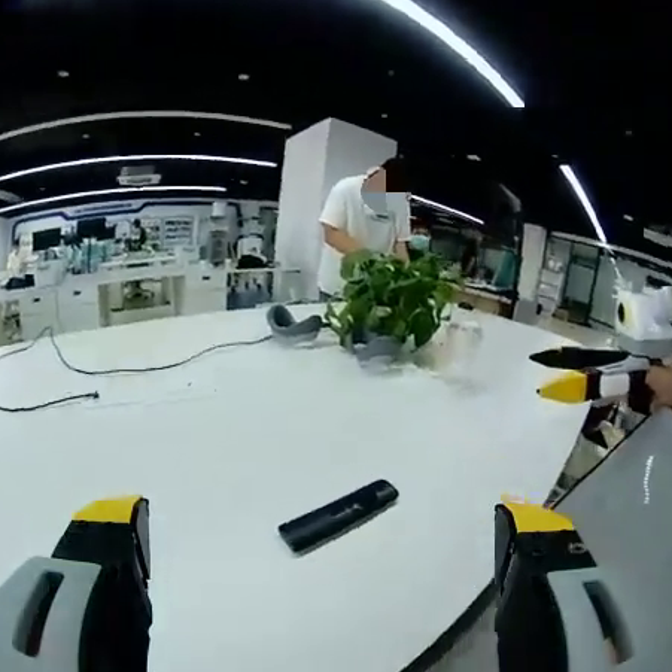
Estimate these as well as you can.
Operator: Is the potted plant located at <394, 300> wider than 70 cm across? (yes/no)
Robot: No.
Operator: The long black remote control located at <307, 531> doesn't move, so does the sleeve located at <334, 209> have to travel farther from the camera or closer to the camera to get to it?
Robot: Closer.
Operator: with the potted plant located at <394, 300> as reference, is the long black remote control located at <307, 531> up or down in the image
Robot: Down.
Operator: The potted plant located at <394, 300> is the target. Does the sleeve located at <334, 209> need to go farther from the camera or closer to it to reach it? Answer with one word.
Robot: Closer.
